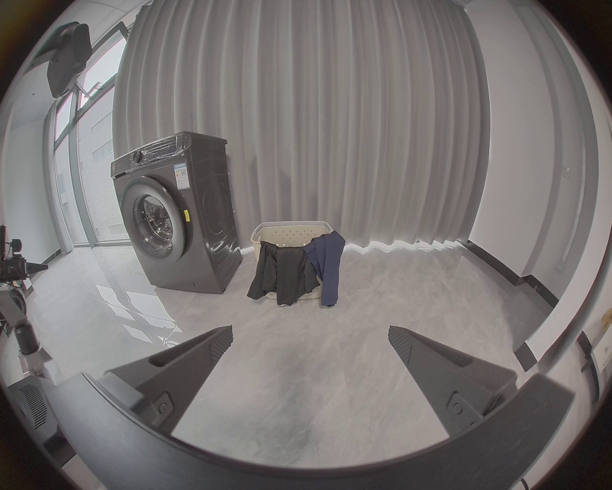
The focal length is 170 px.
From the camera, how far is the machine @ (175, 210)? ~62.0 cm
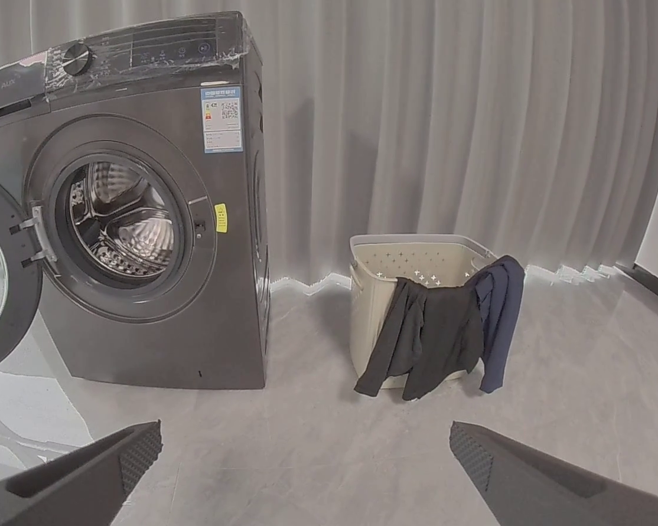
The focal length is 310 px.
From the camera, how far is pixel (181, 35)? ~40.6 cm
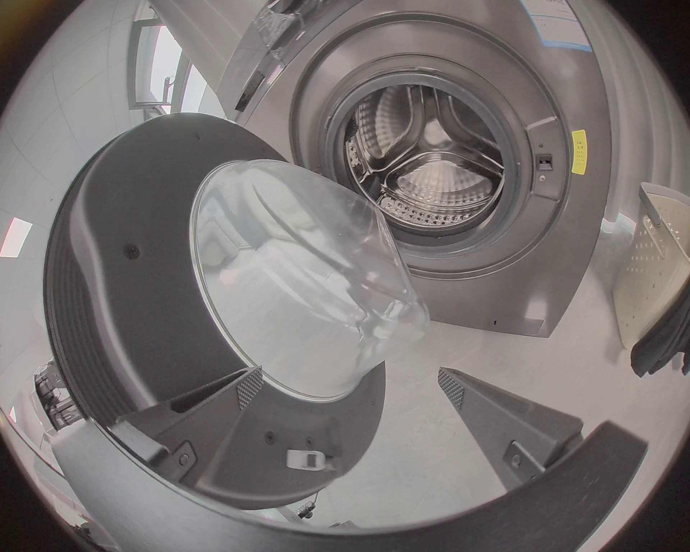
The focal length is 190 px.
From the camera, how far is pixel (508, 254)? ~26.3 cm
